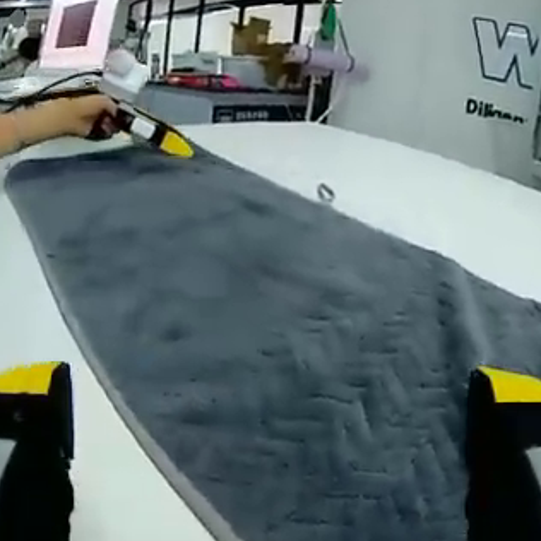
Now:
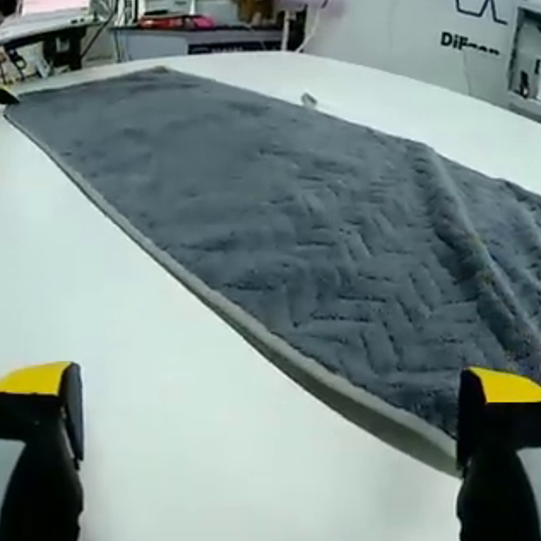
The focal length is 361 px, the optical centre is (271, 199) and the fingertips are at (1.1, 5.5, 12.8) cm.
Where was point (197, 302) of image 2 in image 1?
[166, 485]
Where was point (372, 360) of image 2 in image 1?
out of view
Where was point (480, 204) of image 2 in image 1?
[505, 340]
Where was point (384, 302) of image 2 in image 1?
[376, 500]
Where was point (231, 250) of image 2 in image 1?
[210, 424]
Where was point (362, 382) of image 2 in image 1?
out of view
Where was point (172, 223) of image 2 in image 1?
[148, 377]
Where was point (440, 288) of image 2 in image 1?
[446, 475]
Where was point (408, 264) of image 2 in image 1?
[412, 444]
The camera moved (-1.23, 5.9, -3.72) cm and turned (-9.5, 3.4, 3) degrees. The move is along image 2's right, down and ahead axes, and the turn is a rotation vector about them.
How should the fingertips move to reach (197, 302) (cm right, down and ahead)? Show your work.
Same point in image 1: (166, 485)
Lens distortion: too large to triangulate
Depth by eye ≈ 17.5 cm
Right of the camera ≈ -3.7 cm
Down from the camera ≈ 5.2 cm
From the fingertips = (right, down, depth) - fingertips = (-3.7, 5.2, 17.5) - (1.1, 5.5, 12.8) = (-4.8, -0.3, 4.7) cm
Would the fingertips close on that exact spot? no
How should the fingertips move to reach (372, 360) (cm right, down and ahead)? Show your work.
Same point in image 1: out of view, so can't triangulate
Depth by eye ≈ 14.5 cm
Right of the camera ≈ 4.5 cm
Down from the camera ≈ 7.2 cm
From the fingertips = (right, down, depth) - fingertips = (4.5, 7.2, 14.5) - (1.1, 5.5, 12.8) = (3.4, 1.7, 1.7) cm
Would the fingertips close on that exact spot? no
